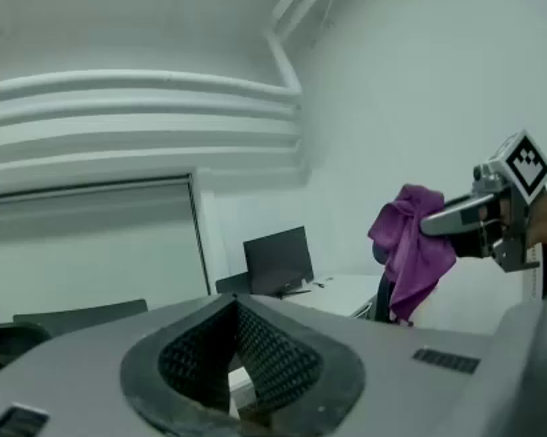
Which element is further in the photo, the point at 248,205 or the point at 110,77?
the point at 248,205

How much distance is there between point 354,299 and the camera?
114.9cm

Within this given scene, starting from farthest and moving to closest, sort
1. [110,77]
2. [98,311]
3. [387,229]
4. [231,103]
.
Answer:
[231,103] > [98,311] > [110,77] > [387,229]

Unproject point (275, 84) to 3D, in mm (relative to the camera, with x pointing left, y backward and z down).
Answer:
(-64, -1846, -1394)

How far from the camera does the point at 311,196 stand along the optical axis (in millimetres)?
1868

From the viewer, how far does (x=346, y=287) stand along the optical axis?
1370mm

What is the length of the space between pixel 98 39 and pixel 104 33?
99mm

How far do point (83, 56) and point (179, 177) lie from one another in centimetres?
131.3

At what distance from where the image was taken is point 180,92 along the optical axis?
1195 mm

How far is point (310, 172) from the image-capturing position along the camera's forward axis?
6.067 feet

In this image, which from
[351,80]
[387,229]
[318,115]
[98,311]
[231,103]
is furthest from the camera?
[318,115]

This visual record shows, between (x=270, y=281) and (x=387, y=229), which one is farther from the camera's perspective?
(x=270, y=281)

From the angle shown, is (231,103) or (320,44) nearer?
(231,103)

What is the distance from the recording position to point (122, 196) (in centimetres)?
116.1

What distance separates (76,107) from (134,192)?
28.02 inches

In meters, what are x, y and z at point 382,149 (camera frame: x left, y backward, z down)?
(-0.813, -1.379, -0.483)

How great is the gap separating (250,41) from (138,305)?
8.890 ft

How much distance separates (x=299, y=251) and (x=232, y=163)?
2.778 ft

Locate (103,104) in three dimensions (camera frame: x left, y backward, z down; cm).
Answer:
(83.9, -68.6, -56.8)

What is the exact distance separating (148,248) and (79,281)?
0.533m

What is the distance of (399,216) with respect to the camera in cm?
29.6

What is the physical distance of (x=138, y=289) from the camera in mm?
1142

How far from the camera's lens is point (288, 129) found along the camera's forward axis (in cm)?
174.5
